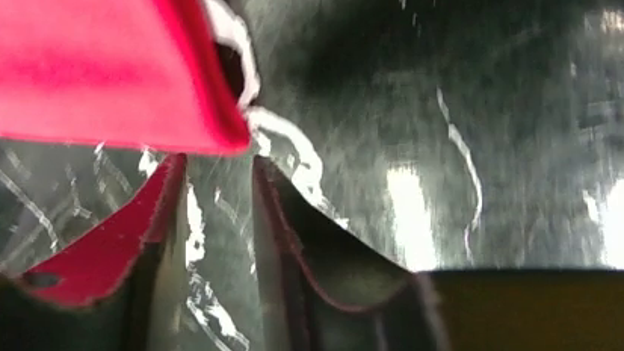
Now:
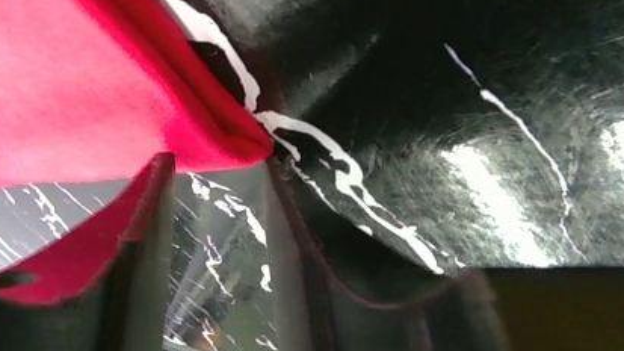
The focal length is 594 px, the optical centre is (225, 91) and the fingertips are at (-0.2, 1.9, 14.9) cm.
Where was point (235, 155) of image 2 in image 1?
[224, 143]
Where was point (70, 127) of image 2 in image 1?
[53, 88]
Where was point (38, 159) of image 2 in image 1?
out of view
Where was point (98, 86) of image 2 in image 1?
[104, 56]
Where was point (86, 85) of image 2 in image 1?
[90, 52]
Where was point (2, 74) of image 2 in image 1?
out of view
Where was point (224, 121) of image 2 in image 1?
[223, 113]
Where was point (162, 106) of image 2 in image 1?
[172, 89]
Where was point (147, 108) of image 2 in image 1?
[153, 87]
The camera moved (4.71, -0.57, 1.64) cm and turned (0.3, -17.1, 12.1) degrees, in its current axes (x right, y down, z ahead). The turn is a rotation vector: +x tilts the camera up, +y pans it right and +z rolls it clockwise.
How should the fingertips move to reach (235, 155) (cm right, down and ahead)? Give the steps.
In image 1: (224, 143)
Lens distortion: small
Without the rotation = (224, 143) rotated by (-0.3, 17.1, -12.1) degrees = (417, 128)
Parallax in x = 417 - 235 = 182 px
Pixels from centre = 417 - 225 = 192 px
Depth = (focal length * move right - pixels from centre * move ahead) / parallax = (594 * 4.71 - 192 * 1.64) / 182 = (2797.74 - 314.88) / 182 = 2482.86 / 182 = 13.6 cm
Right of the camera = (x - centre x) * depth / focal length = (235 - 225) * 13.6 / 594 = 0.2 cm
Down from the camera = (y - centre y) * depth / focal length = (155 - 91) * 13.6 / 594 = 1.5 cm
Offset = (right, down, depth) - fingertips = (0.2, 1.5, 13.6) - (-0.2, 1.9, 14.9) = (0.4, -0.4, -1.3) cm
Would closing now pinch that exact spot? maybe
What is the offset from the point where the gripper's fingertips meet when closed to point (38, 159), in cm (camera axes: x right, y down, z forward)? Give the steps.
In image 1: out of view, so can't triangulate
Estimated depth: about 21.2 cm
Right of the camera = (x - centre x) * depth / focal length = (38 - 225) * 21.2 / 594 = -6.7 cm
Down from the camera = (y - centre y) * depth / focal length = (159 - 91) * 21.2 / 594 = 2.4 cm
Offset = (right, down, depth) - fingertips = (-6.7, 2.4, 21.2) - (-0.2, 1.9, 14.9) = (-6.5, 0.5, 6.3) cm
Would closing now pinch that exact spot? no
